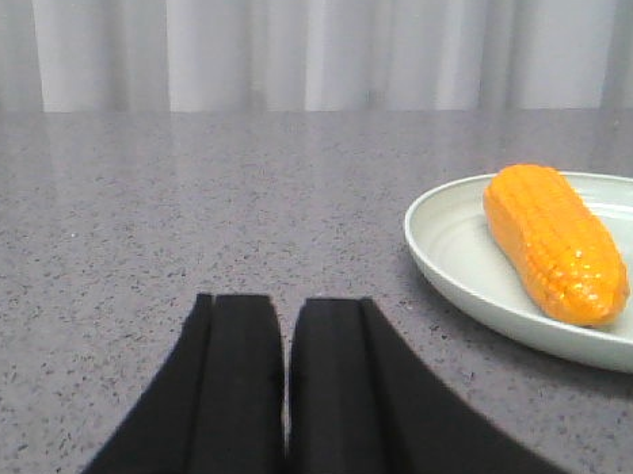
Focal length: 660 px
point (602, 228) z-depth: 12.5 in
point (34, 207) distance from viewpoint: 17.6 in
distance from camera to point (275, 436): 3.2 in
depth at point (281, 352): 4.0 in
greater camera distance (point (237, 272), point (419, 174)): point (419, 174)
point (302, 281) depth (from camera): 13.9 in
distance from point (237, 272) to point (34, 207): 7.0 in
